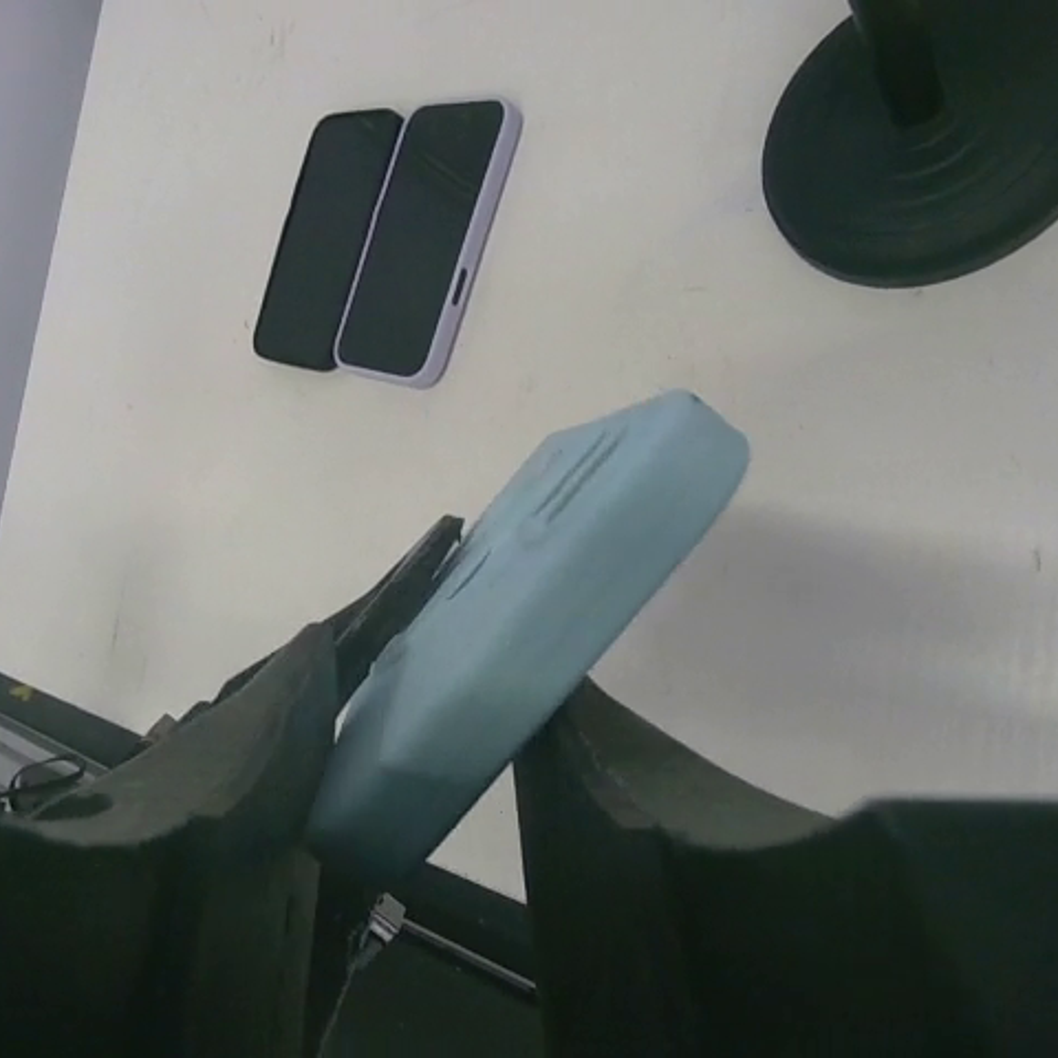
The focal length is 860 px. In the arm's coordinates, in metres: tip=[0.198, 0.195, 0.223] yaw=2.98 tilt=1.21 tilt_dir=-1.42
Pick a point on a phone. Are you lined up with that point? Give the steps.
Phone: at (452, 159)
Spot straight below the gripper: (797, 687)
Gap right in the image ≈ -0.139 m
Gap up in the image ≈ 0.269 m
Image right, in the arm's axes = (cos(yaw), sin(yaw)) = (cos(2.98), sin(2.98)) = (-0.987, 0.161)
Image up, in the arm's axes = (-sin(yaw), cos(yaw)) = (-0.161, -0.987)
Move = gap right × image right + gap up × image up = -0.139 × (-0.987, 0.161) + 0.269 × (-0.161, -0.987) = (0.094, -0.288) m
Target = tip + move = (0.198, 0.195) + (0.094, -0.288) = (0.292, -0.093) m
Distance to move = √(0.094² + (-0.288)²) = 0.303 m
Lined up (within 0.02 m)? 0.303 ≥ 0.02, so no
